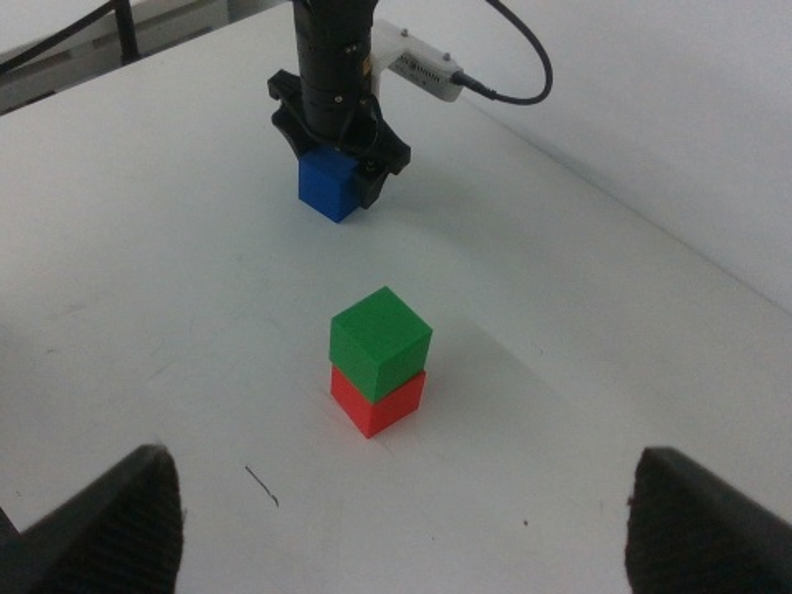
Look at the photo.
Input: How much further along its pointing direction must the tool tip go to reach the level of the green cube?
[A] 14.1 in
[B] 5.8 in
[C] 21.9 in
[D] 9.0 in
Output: A
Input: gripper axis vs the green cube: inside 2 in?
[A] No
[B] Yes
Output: A
